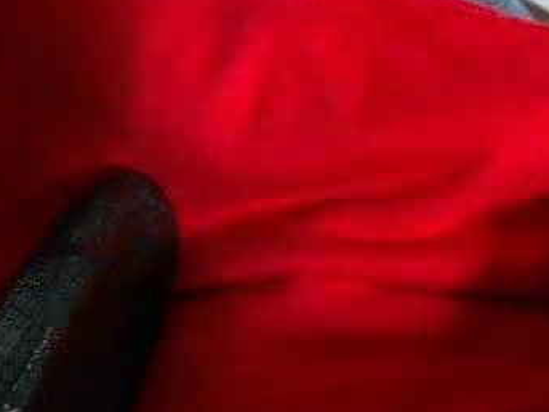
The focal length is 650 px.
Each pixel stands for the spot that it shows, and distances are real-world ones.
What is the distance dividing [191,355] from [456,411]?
0.035m

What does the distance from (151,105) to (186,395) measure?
0.125 feet

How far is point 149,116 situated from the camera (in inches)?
3.53

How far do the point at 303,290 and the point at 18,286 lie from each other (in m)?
0.036

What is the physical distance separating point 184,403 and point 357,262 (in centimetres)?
2.9

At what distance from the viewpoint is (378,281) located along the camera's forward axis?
9.1 cm

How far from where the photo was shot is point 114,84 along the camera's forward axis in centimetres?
8.9

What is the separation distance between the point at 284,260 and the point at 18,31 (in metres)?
0.048

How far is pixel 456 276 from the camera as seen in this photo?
0.093 m

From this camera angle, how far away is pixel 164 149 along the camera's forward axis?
0.091 m

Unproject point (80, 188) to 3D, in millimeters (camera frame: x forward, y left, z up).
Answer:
(92, 27, 3)

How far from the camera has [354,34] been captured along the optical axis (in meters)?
0.098

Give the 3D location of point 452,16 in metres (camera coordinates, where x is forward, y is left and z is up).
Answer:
(0.101, -0.029, 0.030)

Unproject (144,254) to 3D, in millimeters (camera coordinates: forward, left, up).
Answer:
(83, 16, -6)

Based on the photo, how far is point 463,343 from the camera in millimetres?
89

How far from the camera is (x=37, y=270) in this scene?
0.072 m

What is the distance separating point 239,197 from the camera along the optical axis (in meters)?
0.092
